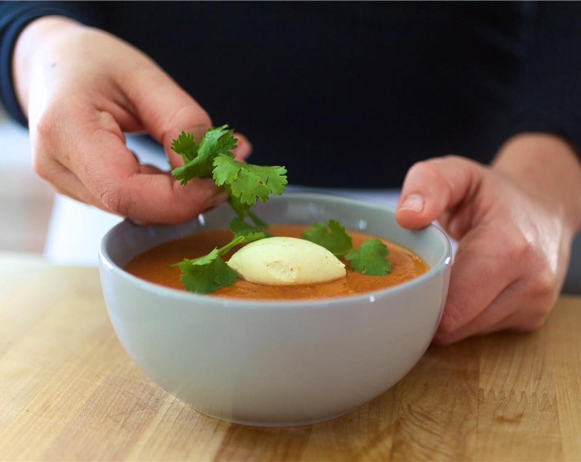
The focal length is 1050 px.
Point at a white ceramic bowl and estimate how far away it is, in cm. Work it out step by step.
Location: (277, 332)
Endpoints: (114, 326), (440, 315)
Size in pixels = sqrt((440 - 114)**2 + (326 - 315)**2) = 326 px
Physical size ~ 14.3 cm
Distance = focal length * physical size / size in pixels = 1050 * 14.3 / 326 = 46.1 cm
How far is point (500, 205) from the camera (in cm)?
59.6
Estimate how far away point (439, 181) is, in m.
0.583
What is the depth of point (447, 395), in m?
0.520
